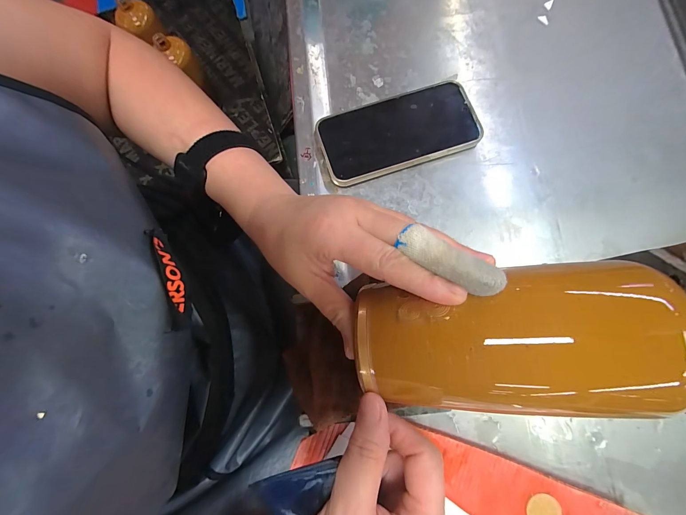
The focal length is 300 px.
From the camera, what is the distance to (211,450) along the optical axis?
0.972ft

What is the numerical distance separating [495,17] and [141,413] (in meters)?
0.491

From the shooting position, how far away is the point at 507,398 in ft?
0.545

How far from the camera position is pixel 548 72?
12.84 inches

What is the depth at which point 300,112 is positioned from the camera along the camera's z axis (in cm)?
31.6

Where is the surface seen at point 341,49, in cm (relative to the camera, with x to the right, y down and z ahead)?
(-0.1, -23.4, 34.0)

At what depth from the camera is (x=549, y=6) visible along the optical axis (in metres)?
0.349

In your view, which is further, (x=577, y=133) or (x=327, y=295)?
(x=577, y=133)

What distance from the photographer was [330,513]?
0.500 feet

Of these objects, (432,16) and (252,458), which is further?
(432,16)

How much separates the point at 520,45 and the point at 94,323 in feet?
1.503

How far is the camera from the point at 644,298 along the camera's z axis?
152 millimetres

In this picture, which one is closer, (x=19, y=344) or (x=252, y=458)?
(x=19, y=344)

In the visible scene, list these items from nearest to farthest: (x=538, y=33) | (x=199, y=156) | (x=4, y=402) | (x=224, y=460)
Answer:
1. (x=4, y=402)
2. (x=199, y=156)
3. (x=224, y=460)
4. (x=538, y=33)

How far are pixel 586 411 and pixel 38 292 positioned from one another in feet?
0.895

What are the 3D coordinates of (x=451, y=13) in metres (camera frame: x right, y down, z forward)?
(0.124, -0.279, 0.346)

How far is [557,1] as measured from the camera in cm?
35.1

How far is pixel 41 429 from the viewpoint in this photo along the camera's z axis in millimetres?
131

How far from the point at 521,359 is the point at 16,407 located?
0.236 meters

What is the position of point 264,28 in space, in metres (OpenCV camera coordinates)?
(-0.264, -0.766, 1.016)

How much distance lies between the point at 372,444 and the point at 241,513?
8.58 inches

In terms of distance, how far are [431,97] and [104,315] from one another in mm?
328

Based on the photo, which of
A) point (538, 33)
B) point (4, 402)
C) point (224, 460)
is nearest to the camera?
point (4, 402)
